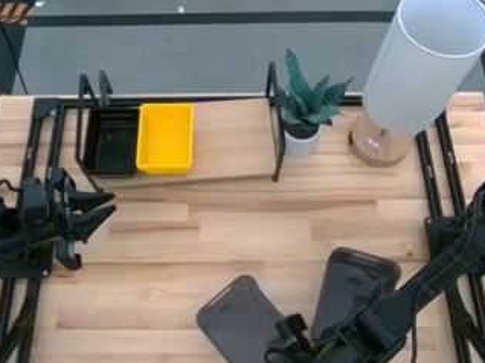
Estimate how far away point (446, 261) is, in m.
0.657
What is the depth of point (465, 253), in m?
0.645
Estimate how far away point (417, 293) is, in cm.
67.7
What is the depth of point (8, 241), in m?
0.785
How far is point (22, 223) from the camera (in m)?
0.786
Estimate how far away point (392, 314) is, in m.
0.689
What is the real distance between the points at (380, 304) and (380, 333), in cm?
4.1
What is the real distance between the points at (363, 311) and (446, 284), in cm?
12.1
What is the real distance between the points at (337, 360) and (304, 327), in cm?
16.7
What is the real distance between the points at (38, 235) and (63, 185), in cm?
10.1
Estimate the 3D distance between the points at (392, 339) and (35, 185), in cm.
58.1
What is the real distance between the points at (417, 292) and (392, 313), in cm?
4.6
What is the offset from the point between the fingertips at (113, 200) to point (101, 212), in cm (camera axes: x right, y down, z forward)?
-1.5, 1.9, -2.0
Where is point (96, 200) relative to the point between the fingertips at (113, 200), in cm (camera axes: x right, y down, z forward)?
-3.1, 0.1, 1.0
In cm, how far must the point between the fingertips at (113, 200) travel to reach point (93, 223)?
4.9
